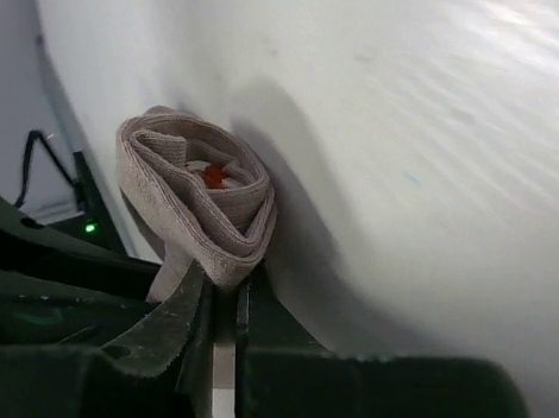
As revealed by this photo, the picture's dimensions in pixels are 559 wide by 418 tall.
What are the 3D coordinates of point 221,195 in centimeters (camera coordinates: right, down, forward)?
(-1.6, -0.4, 12.6)

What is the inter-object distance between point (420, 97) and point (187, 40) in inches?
4.24

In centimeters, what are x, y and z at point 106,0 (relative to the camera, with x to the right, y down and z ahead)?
(-9.3, -11.2, 24.4)

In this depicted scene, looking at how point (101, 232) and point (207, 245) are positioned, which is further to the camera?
point (101, 232)

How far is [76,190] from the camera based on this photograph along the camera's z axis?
0.473 metres

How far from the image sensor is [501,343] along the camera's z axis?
0.084m

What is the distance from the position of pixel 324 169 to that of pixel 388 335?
42 millimetres

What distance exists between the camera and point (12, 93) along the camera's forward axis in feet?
1.886

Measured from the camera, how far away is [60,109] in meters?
0.509

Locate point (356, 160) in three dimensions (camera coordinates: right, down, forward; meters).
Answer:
(0.017, -0.011, 0.104)

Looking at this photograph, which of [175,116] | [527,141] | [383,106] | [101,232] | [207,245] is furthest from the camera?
[101,232]

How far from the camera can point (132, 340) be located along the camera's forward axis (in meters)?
0.078

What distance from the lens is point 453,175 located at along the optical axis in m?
0.083

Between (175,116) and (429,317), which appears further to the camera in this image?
(175,116)

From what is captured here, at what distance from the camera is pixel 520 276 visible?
0.077 meters

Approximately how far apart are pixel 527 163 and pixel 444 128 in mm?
15

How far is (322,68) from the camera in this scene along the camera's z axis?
10.5 centimetres

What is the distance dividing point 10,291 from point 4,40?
19.66 inches

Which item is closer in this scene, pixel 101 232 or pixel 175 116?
pixel 175 116

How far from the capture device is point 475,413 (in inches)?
1.25

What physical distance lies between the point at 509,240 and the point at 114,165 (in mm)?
314

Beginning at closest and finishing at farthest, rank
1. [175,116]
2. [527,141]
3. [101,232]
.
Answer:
[527,141] < [175,116] < [101,232]

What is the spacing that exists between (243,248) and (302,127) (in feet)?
0.112
